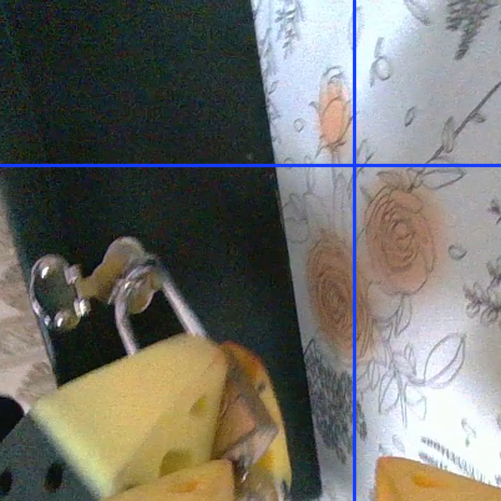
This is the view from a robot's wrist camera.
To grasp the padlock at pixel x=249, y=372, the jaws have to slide left.
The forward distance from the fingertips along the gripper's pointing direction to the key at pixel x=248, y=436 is two centimetres.
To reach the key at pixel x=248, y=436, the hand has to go left.
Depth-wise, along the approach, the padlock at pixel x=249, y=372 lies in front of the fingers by three centimetres.
